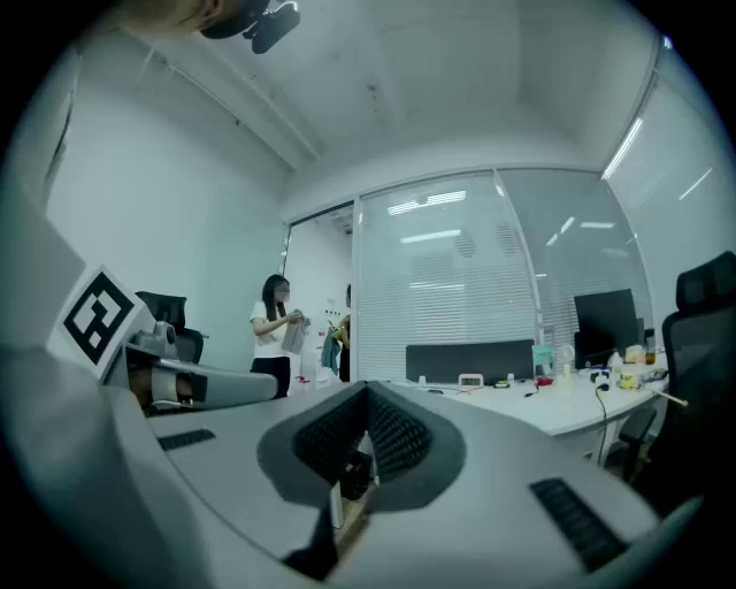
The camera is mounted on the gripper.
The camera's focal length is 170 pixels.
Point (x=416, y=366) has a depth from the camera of 103 centimetres.
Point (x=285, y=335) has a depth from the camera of 135 centimetres.
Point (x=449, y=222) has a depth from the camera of 122 centimetres.
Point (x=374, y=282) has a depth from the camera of 134 centimetres.
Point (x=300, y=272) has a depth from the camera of 224 centimetres.
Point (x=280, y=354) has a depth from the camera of 130 centimetres.
